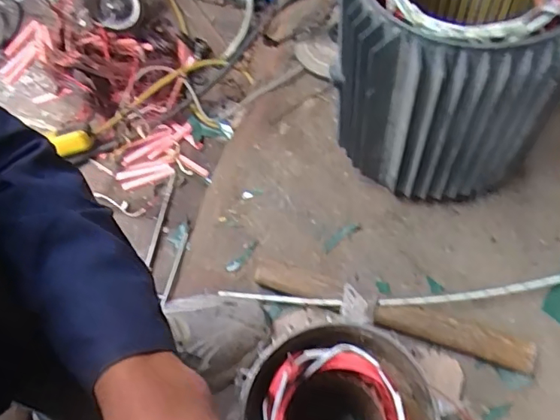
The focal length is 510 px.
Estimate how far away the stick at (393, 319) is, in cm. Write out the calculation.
Opposite edges: (256, 266), (537, 360)
True size ≈ 33.6 cm
Apparent size = √((537 - 256)² + (360 - 266)²) = 296 px
Distance = focal length · true size / apparent size = 510 · 33.6 / 296 = 57.9 cm
